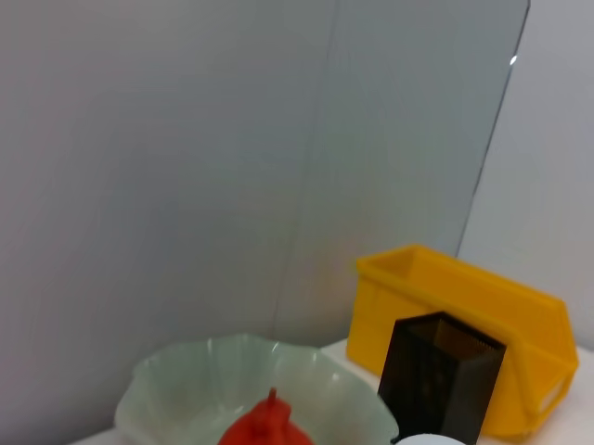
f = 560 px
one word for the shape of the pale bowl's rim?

Wavy

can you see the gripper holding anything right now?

No, nothing visibly held

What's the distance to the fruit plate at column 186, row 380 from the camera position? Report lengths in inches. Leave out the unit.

19.1

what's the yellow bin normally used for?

It's used for storing or sorting small items.

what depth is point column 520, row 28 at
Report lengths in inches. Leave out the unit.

32.5

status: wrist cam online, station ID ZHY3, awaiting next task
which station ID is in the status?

Station ID ZHY3

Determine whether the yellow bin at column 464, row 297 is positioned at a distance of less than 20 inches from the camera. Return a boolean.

false

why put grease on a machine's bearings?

Grease reduces friction and wear between the moving parts.

